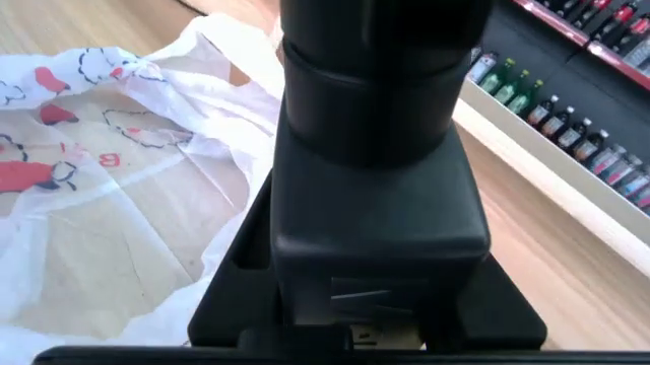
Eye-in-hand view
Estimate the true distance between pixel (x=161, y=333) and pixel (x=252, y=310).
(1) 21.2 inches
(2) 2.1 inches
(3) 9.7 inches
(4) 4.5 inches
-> (4)
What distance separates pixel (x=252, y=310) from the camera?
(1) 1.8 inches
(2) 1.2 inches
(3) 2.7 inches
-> (3)
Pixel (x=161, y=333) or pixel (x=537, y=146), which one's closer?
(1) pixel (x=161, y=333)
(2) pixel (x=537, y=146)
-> (1)
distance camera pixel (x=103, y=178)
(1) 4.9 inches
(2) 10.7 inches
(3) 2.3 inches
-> (2)
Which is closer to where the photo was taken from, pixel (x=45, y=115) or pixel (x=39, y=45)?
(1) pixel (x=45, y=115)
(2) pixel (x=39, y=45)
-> (1)
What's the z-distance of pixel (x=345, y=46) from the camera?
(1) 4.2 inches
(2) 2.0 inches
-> (2)
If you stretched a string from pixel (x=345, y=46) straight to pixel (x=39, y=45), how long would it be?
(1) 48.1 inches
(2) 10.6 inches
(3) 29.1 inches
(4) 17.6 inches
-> (4)
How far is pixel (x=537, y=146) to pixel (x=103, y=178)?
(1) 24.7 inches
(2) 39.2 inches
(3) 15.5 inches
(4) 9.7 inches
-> (3)
